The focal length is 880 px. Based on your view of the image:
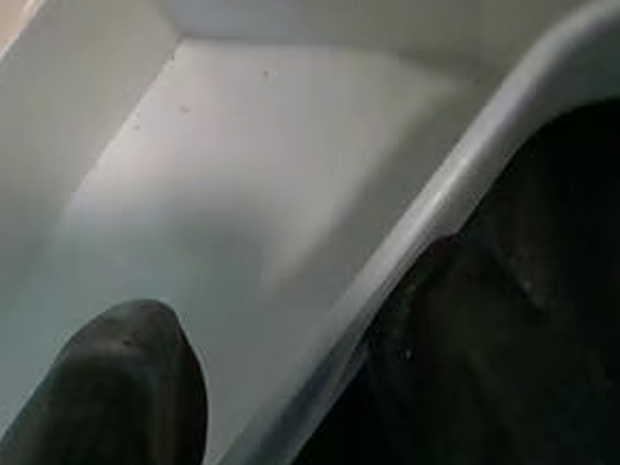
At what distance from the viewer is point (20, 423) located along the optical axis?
0.060 m

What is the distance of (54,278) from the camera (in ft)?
0.436

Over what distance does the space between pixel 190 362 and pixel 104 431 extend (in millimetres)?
17

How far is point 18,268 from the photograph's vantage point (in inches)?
5.30

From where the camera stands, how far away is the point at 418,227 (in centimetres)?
8.9

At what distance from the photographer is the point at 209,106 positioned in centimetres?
13.6

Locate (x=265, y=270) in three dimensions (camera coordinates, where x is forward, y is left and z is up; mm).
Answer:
(125, 6, -5)

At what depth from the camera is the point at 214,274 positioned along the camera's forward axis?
127 mm

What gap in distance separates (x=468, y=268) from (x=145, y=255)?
0.199ft

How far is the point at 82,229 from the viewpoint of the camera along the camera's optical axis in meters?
0.134

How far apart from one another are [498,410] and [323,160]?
0.202 ft

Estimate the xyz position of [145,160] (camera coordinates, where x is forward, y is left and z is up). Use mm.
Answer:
(136, 26, 11)

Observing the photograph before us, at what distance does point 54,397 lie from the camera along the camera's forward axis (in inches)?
2.44

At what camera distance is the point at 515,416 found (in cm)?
7.2

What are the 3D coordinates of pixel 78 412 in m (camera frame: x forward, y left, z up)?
(0.065, 0.018, -0.014)

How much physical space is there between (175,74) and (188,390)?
2.75 inches
